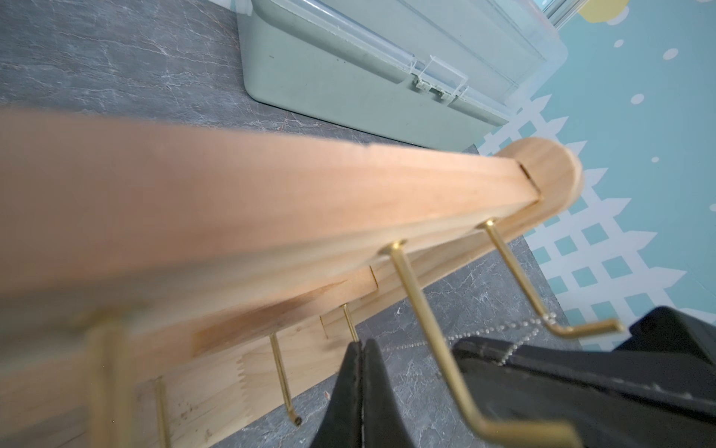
Weighing point <218, 416> against point <451, 47> for camera distance, the nearer is point <218, 416>.
Given point <512, 44> and point <282, 36>, the farther one from the lens is point <512, 44>.
The estimated depth of point <174, 391> from the camera is fourteen centimetres.
Point <174, 391> and point <282, 36> sit about twenty-five centimetres from each other.
Point <81, 423> appears at a camera distance of twelve centimetres.
